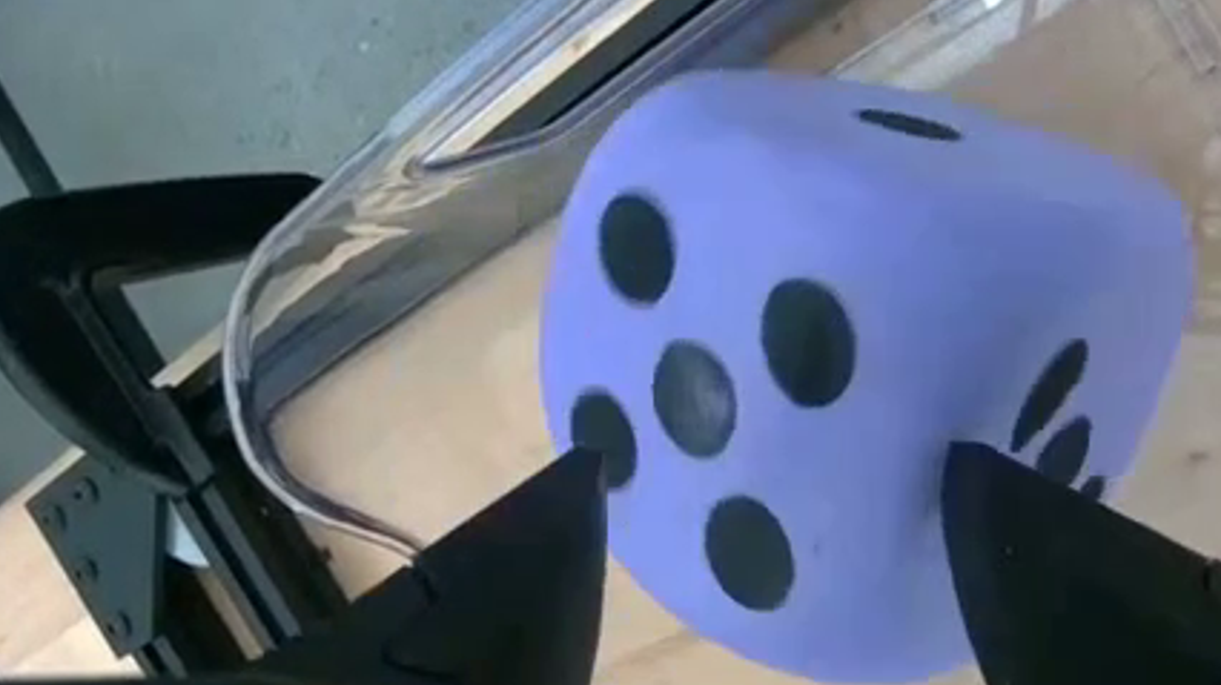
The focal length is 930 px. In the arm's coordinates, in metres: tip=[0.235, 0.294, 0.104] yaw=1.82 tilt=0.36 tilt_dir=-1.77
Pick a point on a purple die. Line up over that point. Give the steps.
Purple die: pixel (864, 362)
Where the gripper would land: (785, 452)
Offset right in the image: about 0.010 m
Offset up in the image: about 0.012 m
Image right, in the arm's axes = (cos(yaw), sin(yaw)) = (cos(1.82), sin(1.82)) = (-0.247, 0.969)
Image up, in the arm's axes = (-sin(yaw), cos(yaw)) = (-0.969, -0.247)
Move = offset right * image right + offset up * image up = 0.010 * (-0.247, 0.969) + 0.012 * (-0.969, -0.247) = (-0.014, 0.007) m
New position = tip + move = (0.235, 0.294) + (-0.014, 0.007) = (0.221, 0.301) m
Distance to move = sqrt((-0.014)^2 + 0.007^2) = 0.016 m
Lined up before the move (within 0.02 m)? 0.016 < 0.02, so yes
